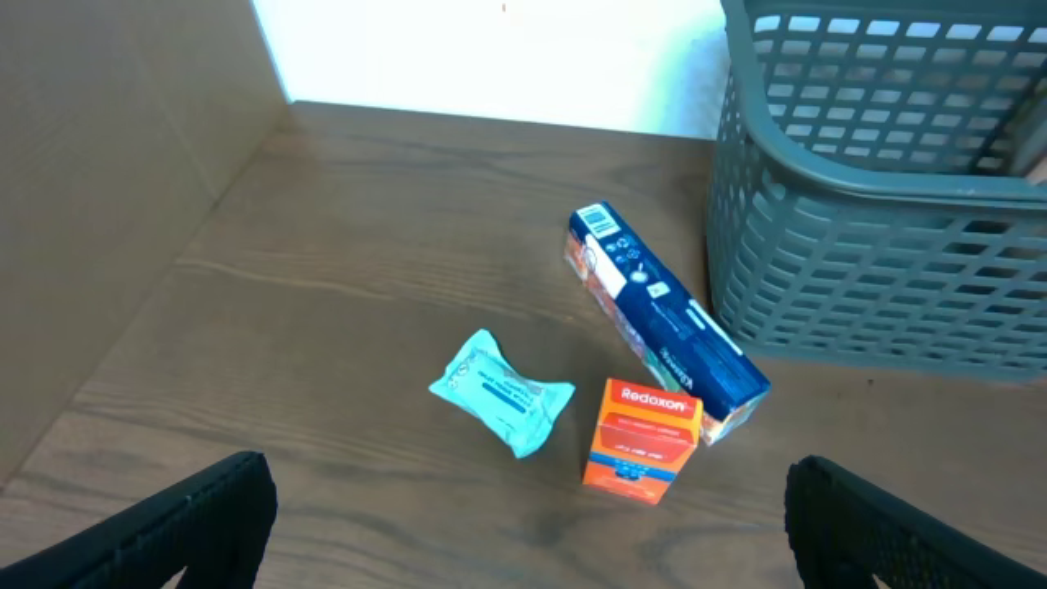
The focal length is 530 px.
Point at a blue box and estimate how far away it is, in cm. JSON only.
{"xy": [692, 357], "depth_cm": 47.4}
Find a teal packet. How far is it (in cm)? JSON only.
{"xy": [517, 403], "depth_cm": 48.7}
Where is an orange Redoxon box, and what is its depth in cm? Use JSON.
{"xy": [648, 426], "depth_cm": 36.3}
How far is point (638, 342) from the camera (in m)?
0.537
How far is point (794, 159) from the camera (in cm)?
32.2
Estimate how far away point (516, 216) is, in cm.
68.2
